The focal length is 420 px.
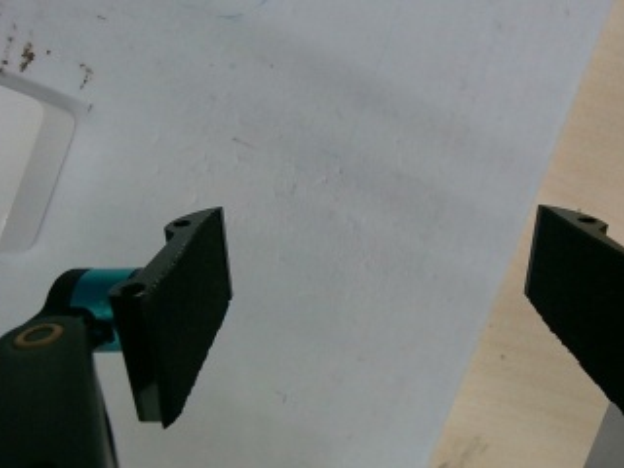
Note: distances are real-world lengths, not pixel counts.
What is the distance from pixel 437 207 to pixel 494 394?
0.442 feet

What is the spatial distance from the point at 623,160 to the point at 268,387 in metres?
0.27

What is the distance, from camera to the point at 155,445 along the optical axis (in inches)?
10.36

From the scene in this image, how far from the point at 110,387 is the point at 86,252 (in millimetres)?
82

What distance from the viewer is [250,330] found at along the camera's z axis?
0.26 meters

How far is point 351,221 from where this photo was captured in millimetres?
258

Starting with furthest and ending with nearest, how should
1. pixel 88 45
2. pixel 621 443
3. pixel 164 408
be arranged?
pixel 621 443
pixel 88 45
pixel 164 408

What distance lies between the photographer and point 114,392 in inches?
10.27

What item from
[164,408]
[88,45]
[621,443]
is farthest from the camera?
[621,443]

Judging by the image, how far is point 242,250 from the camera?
259 mm

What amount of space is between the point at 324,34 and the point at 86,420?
0.812 feet

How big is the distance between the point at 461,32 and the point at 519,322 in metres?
0.19

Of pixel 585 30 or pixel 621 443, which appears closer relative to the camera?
pixel 585 30

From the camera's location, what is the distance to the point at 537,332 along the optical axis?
276 mm

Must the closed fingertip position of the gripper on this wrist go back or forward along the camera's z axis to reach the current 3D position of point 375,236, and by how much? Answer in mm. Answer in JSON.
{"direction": "forward", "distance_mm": 147}

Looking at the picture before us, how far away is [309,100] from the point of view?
0.25 meters

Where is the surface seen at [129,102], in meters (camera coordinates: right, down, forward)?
(-0.106, -0.077, 0.253)

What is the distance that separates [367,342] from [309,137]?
0.13 m

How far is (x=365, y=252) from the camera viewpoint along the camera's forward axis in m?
0.26

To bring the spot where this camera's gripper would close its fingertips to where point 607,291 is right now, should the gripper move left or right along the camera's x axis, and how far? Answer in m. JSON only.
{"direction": "right", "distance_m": 0.043}

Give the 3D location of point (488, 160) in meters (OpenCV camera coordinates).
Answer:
(0.110, -0.045, 0.256)

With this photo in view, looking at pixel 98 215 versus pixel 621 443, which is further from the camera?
pixel 621 443

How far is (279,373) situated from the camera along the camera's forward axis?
0.26 m

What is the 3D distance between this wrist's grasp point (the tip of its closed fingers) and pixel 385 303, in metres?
0.16

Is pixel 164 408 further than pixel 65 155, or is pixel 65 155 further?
pixel 65 155

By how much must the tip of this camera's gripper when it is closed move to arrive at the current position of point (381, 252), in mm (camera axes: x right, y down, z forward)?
(27, 3, 147)

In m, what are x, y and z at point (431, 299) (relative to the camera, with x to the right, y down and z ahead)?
(0.075, 0.041, 0.260)
